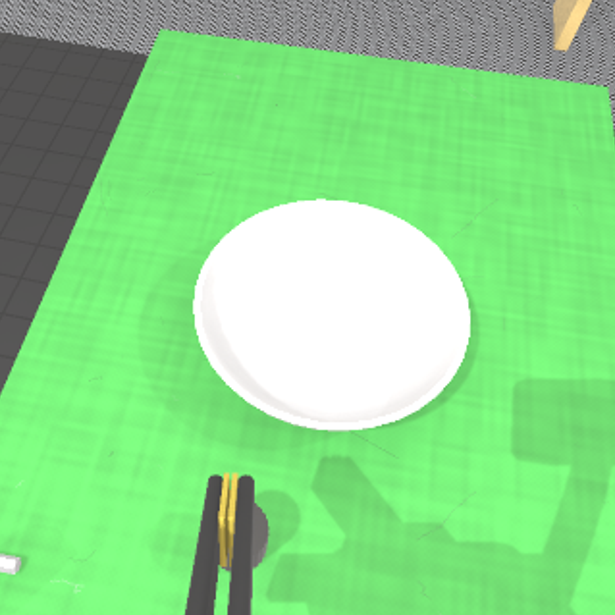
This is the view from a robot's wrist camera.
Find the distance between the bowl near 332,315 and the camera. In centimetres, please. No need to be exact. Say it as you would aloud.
Twenty-nine centimetres.
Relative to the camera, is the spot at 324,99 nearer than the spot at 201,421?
No.
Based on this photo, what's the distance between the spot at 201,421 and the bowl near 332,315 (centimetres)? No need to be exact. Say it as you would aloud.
Eight centimetres.
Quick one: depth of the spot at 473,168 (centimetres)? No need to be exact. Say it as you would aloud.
Thirty-six centimetres.
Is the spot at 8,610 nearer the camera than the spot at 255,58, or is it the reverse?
The spot at 8,610.
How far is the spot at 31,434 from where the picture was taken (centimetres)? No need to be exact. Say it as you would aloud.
Twenty-five centimetres.
